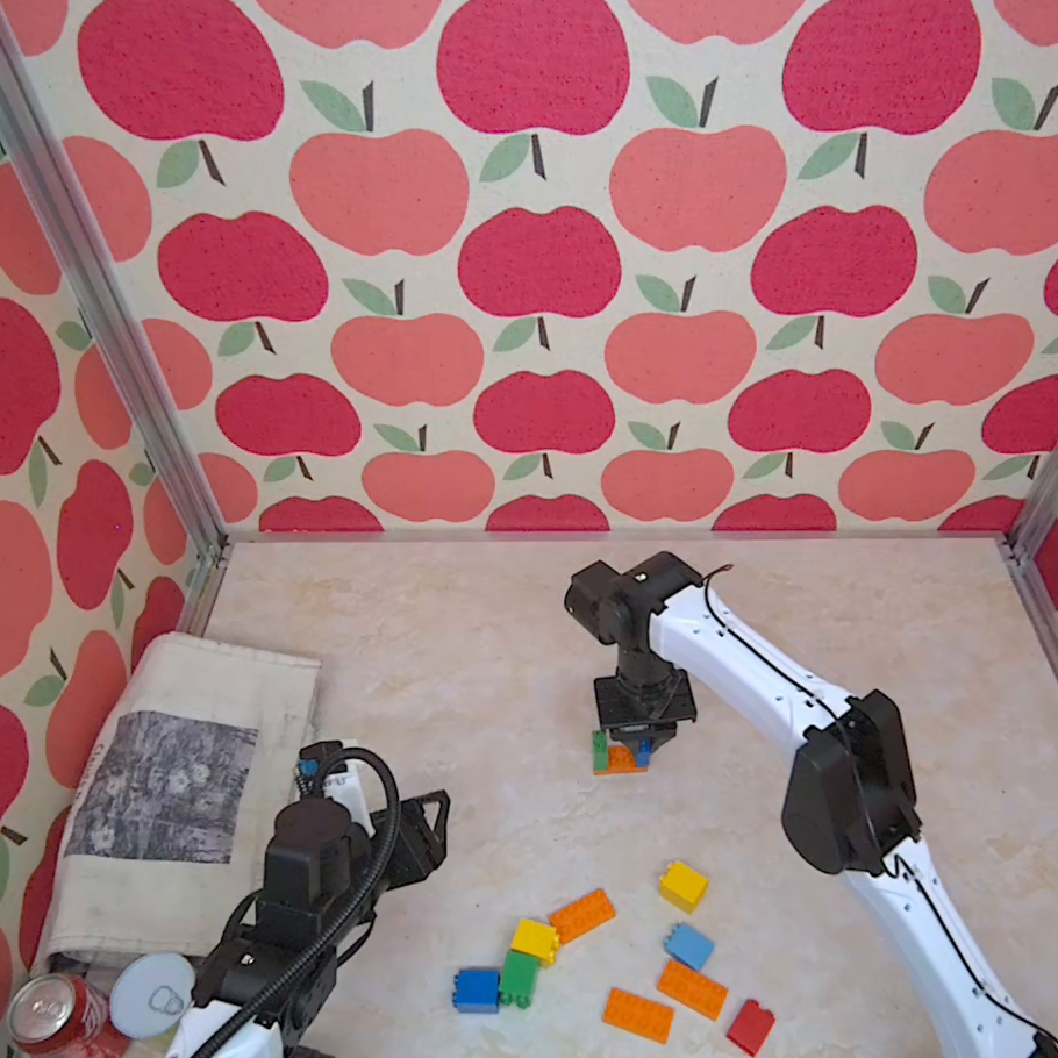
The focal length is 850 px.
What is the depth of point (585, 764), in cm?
99.8
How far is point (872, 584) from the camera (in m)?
1.18
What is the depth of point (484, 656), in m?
1.11
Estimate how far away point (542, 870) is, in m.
0.92
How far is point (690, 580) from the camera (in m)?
0.76
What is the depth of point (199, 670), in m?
0.99
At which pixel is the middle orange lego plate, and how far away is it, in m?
(680, 983), 0.834 m
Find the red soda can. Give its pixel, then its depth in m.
(83, 1020), 0.730 m
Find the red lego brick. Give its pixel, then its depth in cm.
(751, 1027), 80.6 cm
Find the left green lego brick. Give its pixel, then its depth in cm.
(519, 971), 83.2 cm
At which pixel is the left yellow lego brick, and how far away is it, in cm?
(540, 939), 84.4 cm
